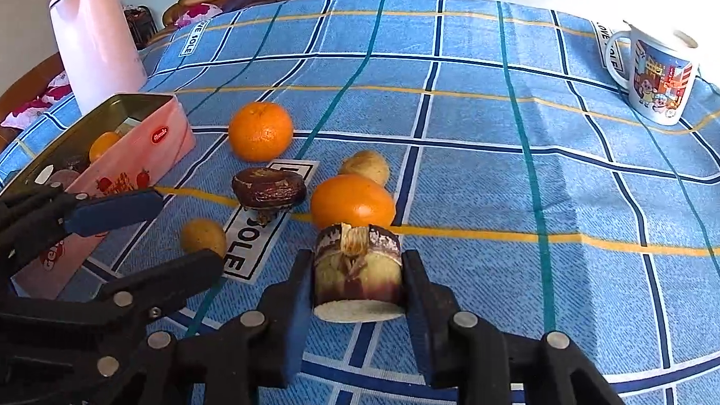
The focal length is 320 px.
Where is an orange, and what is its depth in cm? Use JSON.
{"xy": [261, 131], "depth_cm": 20.1}
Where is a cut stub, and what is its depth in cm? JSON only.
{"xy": [358, 278], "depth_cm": 9.5}
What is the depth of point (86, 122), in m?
0.247
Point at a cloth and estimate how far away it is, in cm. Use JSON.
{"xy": [575, 216], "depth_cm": 14.4}
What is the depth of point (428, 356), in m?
0.069
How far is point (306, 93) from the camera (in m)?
0.293
